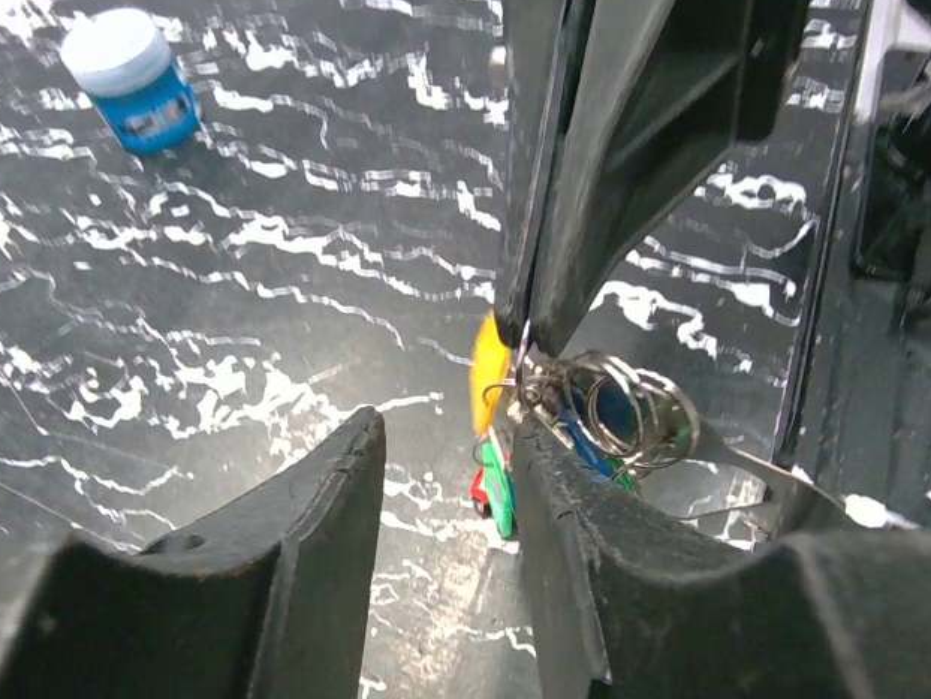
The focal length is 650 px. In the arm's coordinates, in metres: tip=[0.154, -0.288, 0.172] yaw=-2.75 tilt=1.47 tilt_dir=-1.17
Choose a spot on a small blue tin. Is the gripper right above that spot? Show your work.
Small blue tin: pixel (117, 54)
Where the gripper would land: (483, 588)
Offset right in the picture ≈ -0.222 m
Offset up in the picture ≈ 0.312 m
Picture right, in the arm's axes = (cos(yaw), sin(yaw)) = (cos(-2.75), sin(-2.75)) = (-0.924, -0.382)
Picture up, in the arm's axes = (-sin(yaw), cos(yaw)) = (0.382, -0.924)
Move = offset right × picture right + offset up × picture up = -0.222 × (-0.924, -0.382) + 0.312 × (0.382, -0.924) = (0.324, -0.203) m
New position = tip + move = (0.154, -0.288) + (0.324, -0.203) = (0.478, -0.491) m
Distance to move = √(0.324² + (-0.203)²) = 0.382 m
Lined up (within 0.02 m)? 0.382 ≥ 0.02, so no
